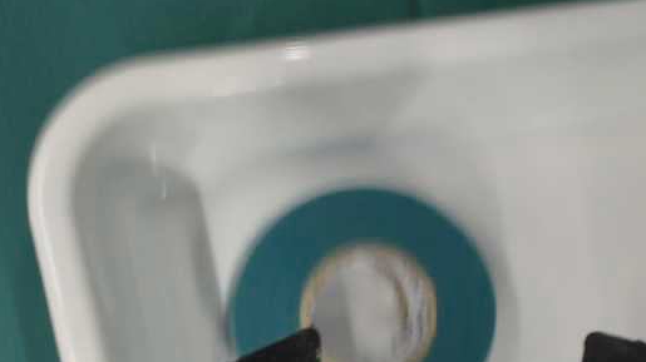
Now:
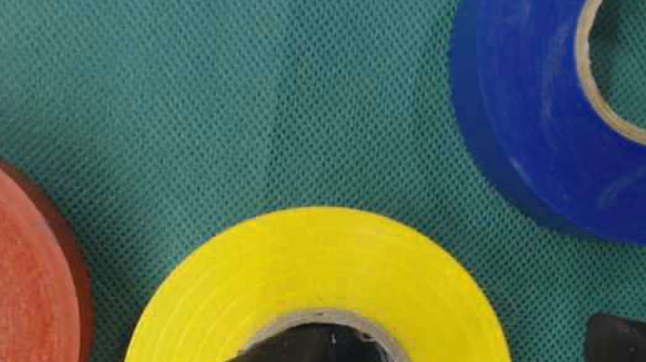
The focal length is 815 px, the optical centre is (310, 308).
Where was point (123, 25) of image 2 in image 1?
out of view
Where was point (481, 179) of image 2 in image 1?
out of view
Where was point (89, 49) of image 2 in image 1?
out of view
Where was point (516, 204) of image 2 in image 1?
out of view
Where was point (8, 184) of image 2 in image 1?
out of view
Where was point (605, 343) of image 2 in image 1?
on the gripper
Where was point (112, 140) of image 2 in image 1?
out of view
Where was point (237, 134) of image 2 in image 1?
out of view
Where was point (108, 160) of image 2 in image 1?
out of view
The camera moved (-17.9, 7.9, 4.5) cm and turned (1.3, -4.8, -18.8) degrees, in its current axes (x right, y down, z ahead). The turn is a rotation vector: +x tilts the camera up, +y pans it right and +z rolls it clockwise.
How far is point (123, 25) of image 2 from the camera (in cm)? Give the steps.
Match in image 1: out of view, so can't triangulate
Depth ≈ 15.9 cm
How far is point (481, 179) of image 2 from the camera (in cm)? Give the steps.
Match in image 1: out of view, so can't triangulate
Depth ≈ 17.1 cm
